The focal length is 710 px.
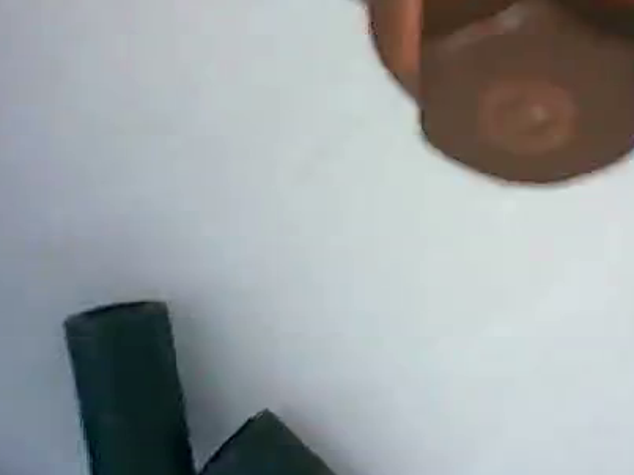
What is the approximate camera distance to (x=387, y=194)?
278 mm

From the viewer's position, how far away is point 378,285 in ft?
0.92

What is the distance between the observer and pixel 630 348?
0.895 feet

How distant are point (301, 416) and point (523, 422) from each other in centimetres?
8.4

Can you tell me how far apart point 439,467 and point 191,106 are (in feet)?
0.56

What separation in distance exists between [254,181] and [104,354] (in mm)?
84

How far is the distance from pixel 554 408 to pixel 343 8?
0.17 metres

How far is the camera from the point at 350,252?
0.918 ft

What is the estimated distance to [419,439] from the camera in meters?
0.28

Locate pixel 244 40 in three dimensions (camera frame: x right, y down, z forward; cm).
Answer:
(-2.9, -7.8, 27.8)

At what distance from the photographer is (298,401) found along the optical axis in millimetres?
283

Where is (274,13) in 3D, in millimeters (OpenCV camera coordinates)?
(-17, -88, 276)

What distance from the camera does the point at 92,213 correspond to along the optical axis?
0.938 feet

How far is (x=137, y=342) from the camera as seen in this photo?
0.25 m
